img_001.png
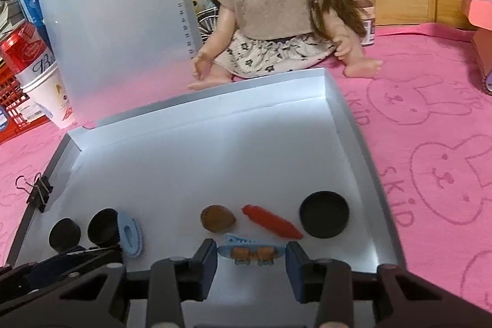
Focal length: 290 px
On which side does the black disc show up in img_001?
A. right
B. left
A
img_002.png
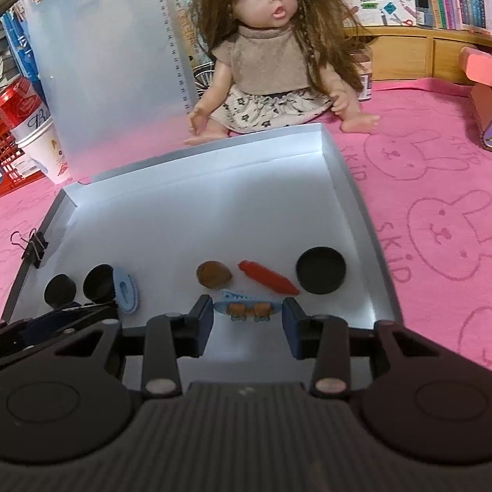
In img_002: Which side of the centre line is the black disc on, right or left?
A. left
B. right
B
